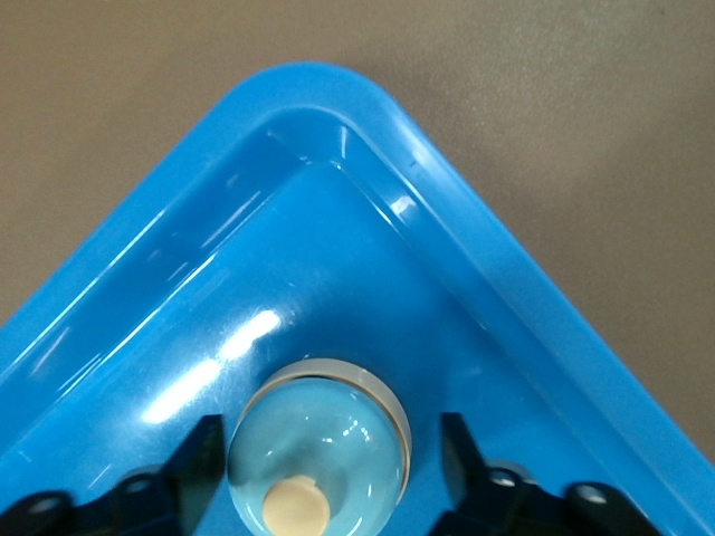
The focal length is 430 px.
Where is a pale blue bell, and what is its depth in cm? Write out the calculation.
Location: (320, 447)
Endpoints: (230, 447), (411, 447)
Span in pixels = 411 - 230 = 181 px
Actual span ≈ 6.4 cm
Distance = focal length · actual span / span in pixels = 430 · 6.4 / 181 = 15.2 cm
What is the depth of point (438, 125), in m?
0.152
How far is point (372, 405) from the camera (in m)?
0.147
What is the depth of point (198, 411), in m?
0.175
